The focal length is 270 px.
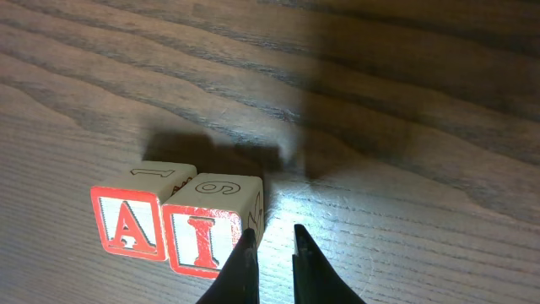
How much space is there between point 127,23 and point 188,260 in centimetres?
9.7

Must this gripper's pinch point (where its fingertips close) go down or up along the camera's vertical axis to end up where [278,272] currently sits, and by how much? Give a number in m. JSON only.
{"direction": "down", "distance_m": 0.023}

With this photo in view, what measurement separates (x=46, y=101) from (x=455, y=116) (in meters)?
0.177

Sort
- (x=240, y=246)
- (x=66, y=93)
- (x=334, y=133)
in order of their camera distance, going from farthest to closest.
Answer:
(x=66, y=93), (x=334, y=133), (x=240, y=246)

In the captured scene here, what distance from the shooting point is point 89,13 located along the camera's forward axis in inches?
4.48

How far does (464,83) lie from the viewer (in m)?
0.090

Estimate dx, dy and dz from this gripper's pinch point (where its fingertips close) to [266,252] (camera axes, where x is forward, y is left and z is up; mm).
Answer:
(33, 0, -12)

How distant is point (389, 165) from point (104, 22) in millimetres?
129

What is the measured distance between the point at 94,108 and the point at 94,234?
0.235ft

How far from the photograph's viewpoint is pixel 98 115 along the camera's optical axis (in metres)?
0.127

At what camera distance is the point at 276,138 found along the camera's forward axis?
0.111 metres

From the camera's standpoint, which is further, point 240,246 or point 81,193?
point 81,193

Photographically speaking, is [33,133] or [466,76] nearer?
[466,76]

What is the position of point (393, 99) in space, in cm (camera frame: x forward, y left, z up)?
(9.7, -4.5, 1.8)

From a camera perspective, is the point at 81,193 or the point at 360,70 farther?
the point at 81,193

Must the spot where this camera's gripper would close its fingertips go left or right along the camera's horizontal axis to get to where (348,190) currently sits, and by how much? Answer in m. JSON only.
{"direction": "right", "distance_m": 0.033}

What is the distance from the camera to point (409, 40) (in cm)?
9.1

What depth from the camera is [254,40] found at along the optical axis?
0.334ft

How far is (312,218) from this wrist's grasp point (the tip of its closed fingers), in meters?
0.030

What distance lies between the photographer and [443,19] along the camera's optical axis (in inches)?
3.42

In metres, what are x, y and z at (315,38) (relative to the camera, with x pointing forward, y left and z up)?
(0.097, -0.017, 0.040)

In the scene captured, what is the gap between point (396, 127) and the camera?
9.9 centimetres

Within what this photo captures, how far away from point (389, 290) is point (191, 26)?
0.137m

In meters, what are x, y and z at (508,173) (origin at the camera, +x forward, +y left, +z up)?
(0.095, -0.084, -0.008)

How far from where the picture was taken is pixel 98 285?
0.530 feet

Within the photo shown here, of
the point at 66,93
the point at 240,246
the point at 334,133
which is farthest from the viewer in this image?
the point at 66,93

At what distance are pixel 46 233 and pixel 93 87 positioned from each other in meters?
0.099
